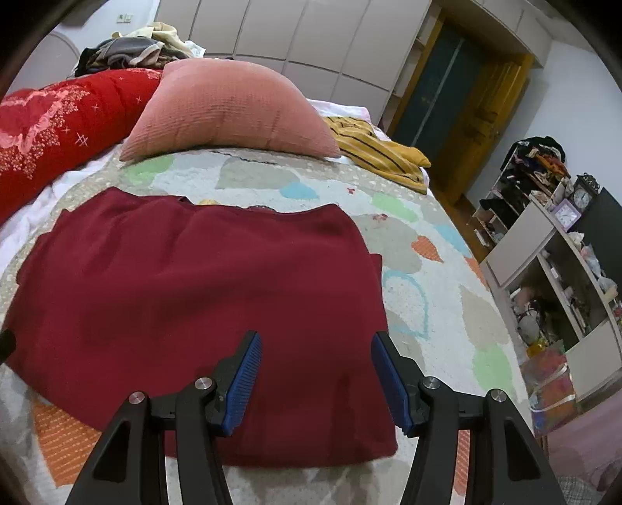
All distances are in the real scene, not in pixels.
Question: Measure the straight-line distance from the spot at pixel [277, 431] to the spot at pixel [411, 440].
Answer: 11.6 cm.

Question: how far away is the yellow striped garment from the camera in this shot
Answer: 49.0 cm.

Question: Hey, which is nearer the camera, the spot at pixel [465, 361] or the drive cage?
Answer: Not in view.

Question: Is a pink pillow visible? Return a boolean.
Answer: True

